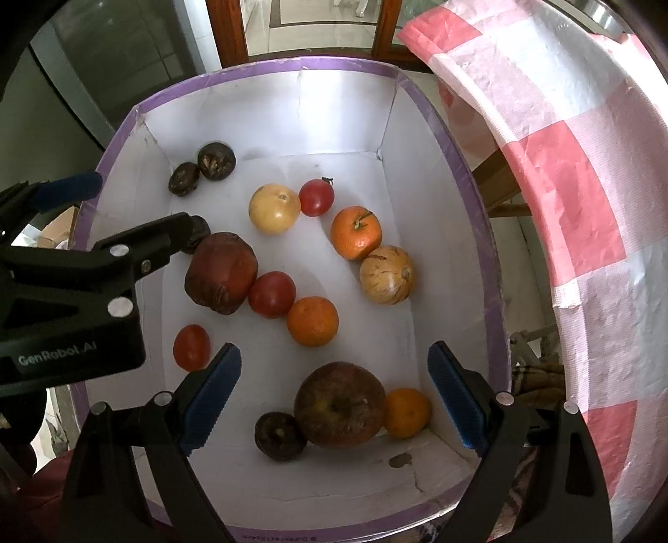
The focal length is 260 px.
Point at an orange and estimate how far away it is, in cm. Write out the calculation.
Location: (313, 322)
Endpoints: (286, 324), (339, 320)
Apparent span = √((339 - 286)² + (324 - 320)²) = 53 px
Actual span ≈ 4.2 cm
Distance = focal length · actual span / apparent span = 260 · 4.2 / 53 = 20.6 cm
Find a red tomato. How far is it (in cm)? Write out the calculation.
Location: (272, 295)
Endpoints: (261, 316), (283, 273)
Apparent span = √((283 - 261)² + (316 - 273)²) = 48 px
Actual span ≈ 3.9 cm
Distance = focal length · actual span / apparent span = 260 · 3.9 / 48 = 21.1 cm
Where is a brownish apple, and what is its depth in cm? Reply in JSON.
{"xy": [340, 403], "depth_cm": 15.5}
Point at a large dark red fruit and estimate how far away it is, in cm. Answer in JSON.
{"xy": [221, 272], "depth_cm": 17.7}
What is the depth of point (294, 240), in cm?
23.7
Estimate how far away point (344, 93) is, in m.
0.190
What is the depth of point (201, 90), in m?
0.159
